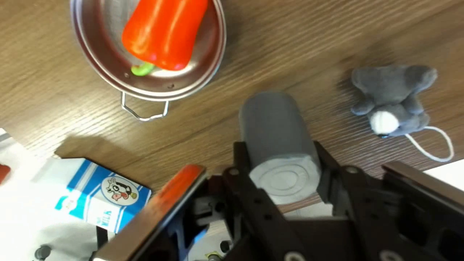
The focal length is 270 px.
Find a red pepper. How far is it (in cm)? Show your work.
Pixel: (165, 34)
Endpoints: (121, 38), (195, 38)
Apparent span = 195 - 121 = 74 px
Physical span: about 4.7 cm
Distance = focal length * physical span / apparent span = 270 * 4.7 / 74 = 17.1 cm
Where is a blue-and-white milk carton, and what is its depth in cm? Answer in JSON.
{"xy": [105, 197], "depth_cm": 25.9}
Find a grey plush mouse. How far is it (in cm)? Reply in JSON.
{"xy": [380, 85], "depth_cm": 20.4}
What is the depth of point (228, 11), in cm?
19.2
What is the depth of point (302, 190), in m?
0.14
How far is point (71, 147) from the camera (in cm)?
26.4
